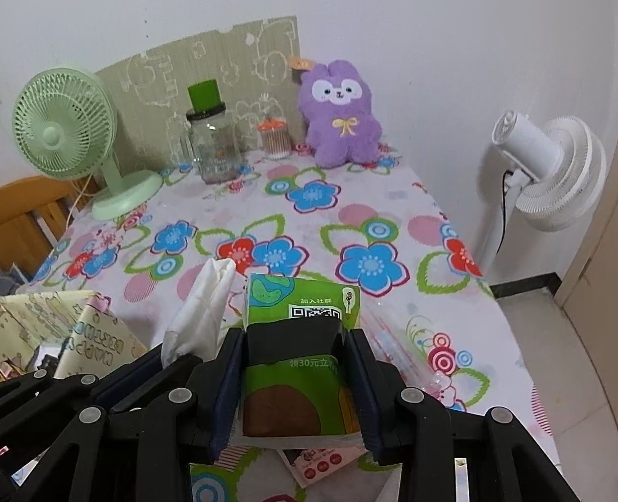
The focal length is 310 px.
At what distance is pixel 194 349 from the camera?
13.7 cm

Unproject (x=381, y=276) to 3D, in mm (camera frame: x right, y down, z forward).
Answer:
(79, 27, 324)

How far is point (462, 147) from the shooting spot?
0.67 m

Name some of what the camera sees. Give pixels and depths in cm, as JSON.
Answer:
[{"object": "green tissue pack", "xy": [297, 312], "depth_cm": 11.7}]

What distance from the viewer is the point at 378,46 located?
51.4 cm

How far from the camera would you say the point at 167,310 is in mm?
318

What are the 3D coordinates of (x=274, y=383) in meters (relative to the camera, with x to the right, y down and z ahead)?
(-0.011, 0.044, 0.095)

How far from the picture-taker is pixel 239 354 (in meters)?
0.10

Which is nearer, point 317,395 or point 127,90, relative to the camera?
point 317,395

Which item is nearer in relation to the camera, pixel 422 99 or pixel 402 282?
pixel 402 282

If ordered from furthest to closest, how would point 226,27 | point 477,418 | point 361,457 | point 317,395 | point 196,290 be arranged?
point 226,27 → point 361,457 → point 196,290 → point 317,395 → point 477,418

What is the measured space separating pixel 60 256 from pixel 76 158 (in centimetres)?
19.2

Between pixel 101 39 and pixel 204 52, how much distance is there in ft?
0.82

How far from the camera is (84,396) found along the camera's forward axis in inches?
3.49

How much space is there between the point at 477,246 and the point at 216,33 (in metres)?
0.94

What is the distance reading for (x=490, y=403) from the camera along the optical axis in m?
0.20

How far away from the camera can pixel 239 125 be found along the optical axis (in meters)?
0.61

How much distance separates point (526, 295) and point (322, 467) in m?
1.32
